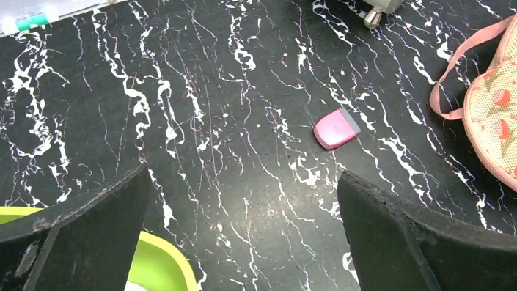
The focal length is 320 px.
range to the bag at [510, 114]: 408 mm
